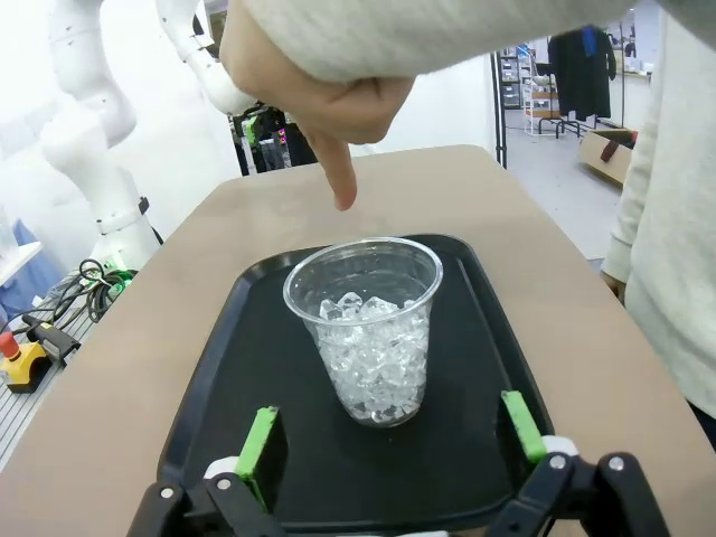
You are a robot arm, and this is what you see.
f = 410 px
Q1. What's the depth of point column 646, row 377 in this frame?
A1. ~22.3 centimetres

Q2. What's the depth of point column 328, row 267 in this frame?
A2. ~25.0 centimetres

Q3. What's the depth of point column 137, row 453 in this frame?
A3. ~26.1 centimetres

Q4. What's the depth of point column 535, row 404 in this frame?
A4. ~22.9 centimetres

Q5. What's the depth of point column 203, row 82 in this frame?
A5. ~57.5 centimetres

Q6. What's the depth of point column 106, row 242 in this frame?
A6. ~71.1 centimetres

